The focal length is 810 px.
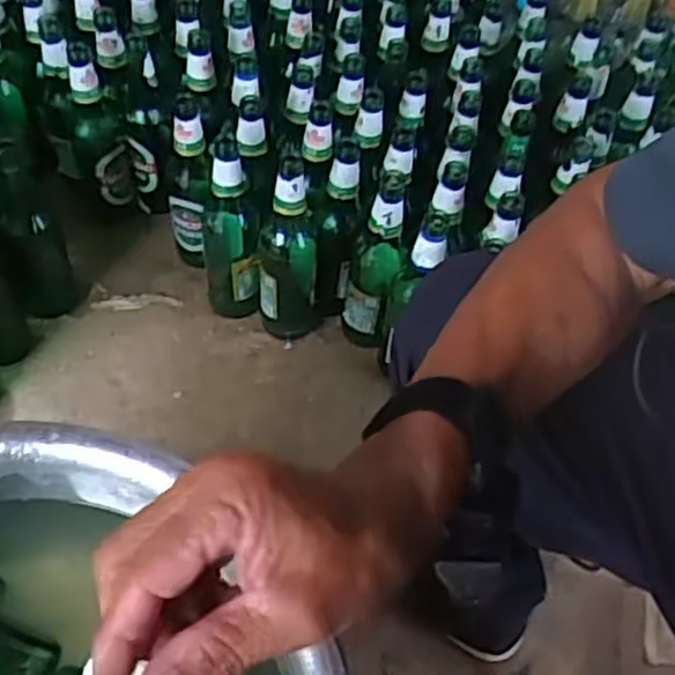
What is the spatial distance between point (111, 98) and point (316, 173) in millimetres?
329

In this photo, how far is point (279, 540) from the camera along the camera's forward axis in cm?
28.2

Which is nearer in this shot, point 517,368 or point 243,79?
point 517,368

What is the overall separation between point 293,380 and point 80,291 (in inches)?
12.53

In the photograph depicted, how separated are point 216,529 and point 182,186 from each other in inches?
30.94

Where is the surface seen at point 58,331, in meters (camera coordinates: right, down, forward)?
(-0.360, -0.008, 1.034)

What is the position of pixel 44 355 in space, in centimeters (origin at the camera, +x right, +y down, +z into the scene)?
(-36.9, 2.3, 101.0)

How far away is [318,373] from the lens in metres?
1.02

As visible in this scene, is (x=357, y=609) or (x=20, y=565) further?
(x=20, y=565)

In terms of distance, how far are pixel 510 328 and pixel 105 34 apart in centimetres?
84.1

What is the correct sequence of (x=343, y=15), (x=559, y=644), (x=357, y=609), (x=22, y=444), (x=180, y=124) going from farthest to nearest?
(x=343, y=15), (x=180, y=124), (x=559, y=644), (x=22, y=444), (x=357, y=609)

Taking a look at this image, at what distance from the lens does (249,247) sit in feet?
3.30

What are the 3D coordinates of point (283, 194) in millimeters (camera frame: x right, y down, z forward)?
(-59, -157, 889)

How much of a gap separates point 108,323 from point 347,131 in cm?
40.0

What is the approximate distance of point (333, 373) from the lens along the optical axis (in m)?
1.02

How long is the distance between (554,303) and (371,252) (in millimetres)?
565

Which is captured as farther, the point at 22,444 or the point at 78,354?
the point at 78,354

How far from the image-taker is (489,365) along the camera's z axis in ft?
1.23

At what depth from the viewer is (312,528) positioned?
28.6cm

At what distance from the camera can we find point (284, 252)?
0.96 metres

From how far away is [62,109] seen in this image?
1.08 m

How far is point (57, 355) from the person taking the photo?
1009mm

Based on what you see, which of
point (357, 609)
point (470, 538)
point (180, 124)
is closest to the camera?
point (357, 609)
